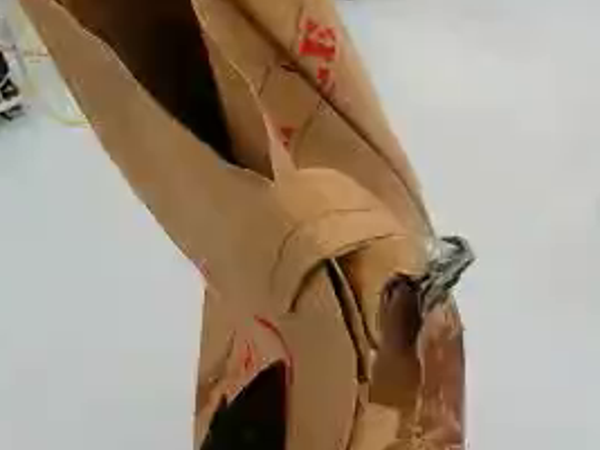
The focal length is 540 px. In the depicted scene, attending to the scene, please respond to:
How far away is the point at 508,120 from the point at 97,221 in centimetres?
155.2

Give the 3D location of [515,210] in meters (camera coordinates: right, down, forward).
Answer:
(0.665, -0.042, 1.695)

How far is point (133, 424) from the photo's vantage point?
1.06 metres

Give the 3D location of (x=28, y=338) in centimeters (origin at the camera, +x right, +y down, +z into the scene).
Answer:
(-64.6, 26.7, 122.6)

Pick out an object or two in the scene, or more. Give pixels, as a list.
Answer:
- tall brown paper grocery bag [320, 219]

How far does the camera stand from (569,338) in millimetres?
1292

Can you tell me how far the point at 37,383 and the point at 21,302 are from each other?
0.880ft

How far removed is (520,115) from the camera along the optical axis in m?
2.17

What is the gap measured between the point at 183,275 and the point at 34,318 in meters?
0.38

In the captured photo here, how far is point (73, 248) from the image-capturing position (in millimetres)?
1481

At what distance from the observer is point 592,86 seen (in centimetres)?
239.7

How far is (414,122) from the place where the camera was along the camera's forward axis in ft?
6.90

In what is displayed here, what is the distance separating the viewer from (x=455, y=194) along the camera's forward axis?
175.2 cm

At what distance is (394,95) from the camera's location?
7.459 feet
